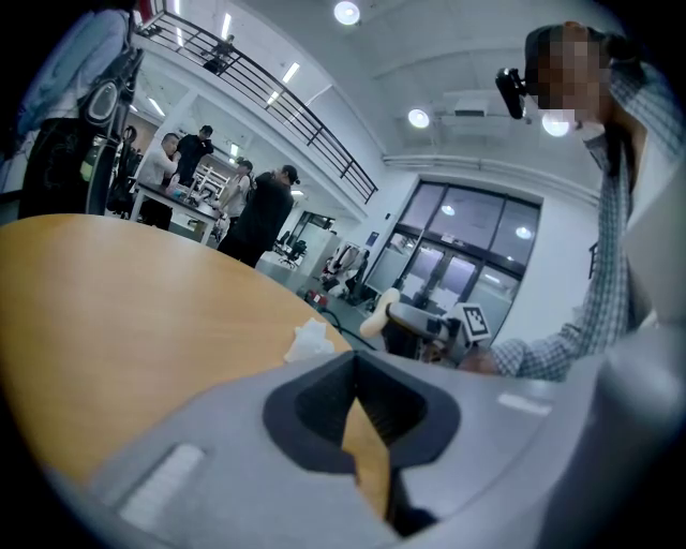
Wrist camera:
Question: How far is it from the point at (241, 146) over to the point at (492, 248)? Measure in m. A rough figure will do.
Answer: 5.8 meters.

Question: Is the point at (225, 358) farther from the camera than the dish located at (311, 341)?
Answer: No.

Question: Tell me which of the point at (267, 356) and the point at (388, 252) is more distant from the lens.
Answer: The point at (388, 252).

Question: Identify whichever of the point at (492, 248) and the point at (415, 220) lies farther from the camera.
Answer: The point at (415, 220).

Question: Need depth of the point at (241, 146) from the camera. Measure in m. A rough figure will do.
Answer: 2.7 meters.

